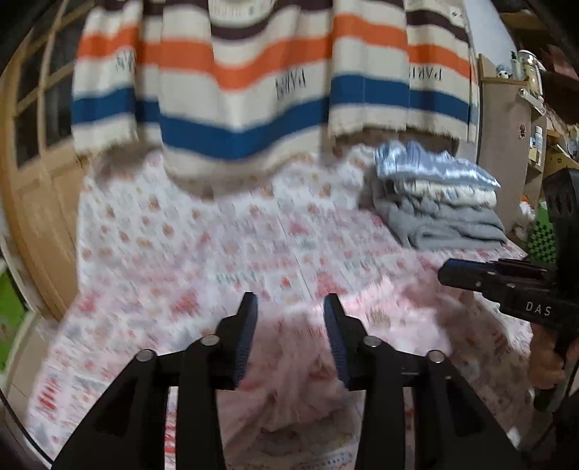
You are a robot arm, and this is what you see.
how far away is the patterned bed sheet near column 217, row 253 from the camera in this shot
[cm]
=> around 33.1 centimetres
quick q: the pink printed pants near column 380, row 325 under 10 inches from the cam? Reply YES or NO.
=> YES
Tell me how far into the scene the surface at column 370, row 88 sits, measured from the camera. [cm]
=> around 34.0 centimetres
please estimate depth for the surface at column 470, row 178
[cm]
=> around 31.1 centimetres
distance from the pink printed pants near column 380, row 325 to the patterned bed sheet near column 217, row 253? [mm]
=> around 251 millimetres
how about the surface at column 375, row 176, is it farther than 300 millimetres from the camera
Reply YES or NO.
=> YES
